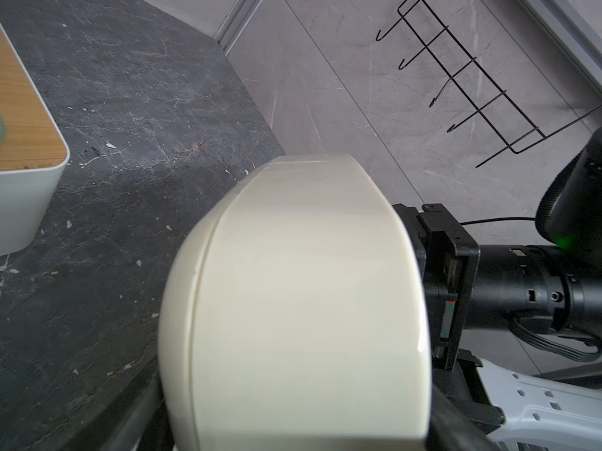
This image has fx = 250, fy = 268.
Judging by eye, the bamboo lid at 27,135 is 0.12 m from the camera.
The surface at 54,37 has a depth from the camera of 0.26 m.
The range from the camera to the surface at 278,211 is 0.07 m.
